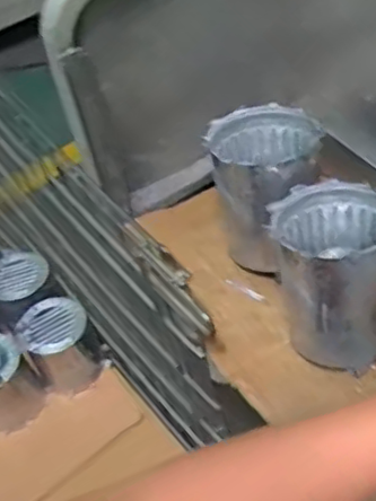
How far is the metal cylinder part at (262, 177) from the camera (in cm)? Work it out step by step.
Edges: (265, 103), (265, 273)
True size ≈ 14.9 cm
Apparent size = 273 − 103 = 170 px
Focal length ≈ 700 px
Distance from the camera = focal length × true size ÷ apparent size = 700 × 14.9 ÷ 170 = 61.4 cm
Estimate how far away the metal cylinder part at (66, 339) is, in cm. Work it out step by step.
Edges: (36, 303), (90, 385)
True size ≈ 13.8 cm
Apparent size = √((90 − 36)² + (385 − 303)²) = 98 px
Distance from the camera = focal length × true size ÷ apparent size = 700 × 13.8 ÷ 98 = 98.6 cm
